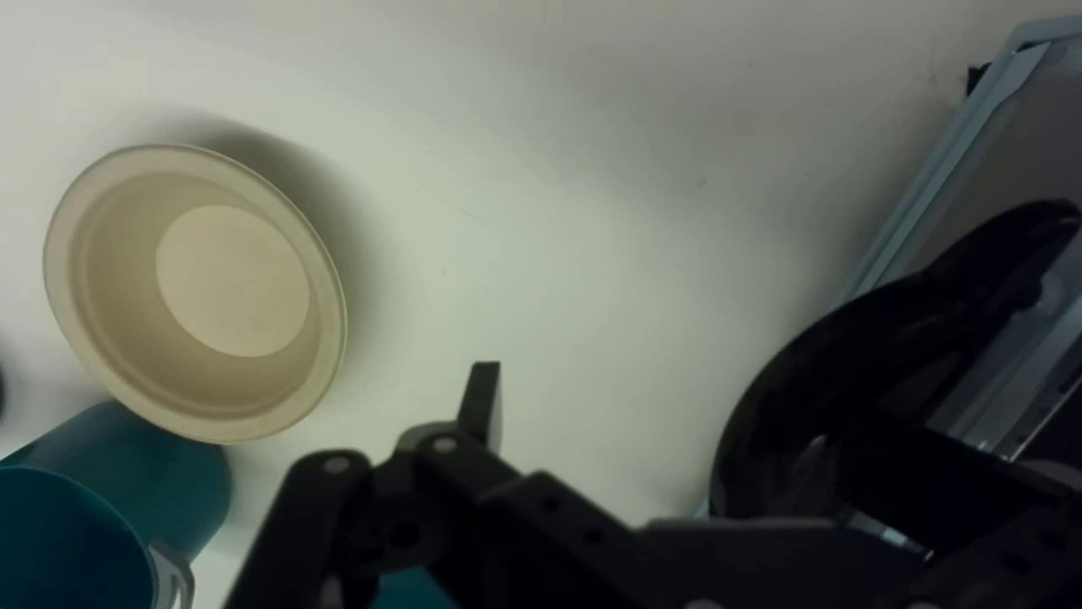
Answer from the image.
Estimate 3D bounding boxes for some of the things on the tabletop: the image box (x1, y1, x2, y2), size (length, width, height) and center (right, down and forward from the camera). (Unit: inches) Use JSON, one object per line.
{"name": "beige paper bowl", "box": [44, 145, 346, 443], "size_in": [5.9, 5.9, 1.6], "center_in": [-6.8, -0.2, 12.9]}

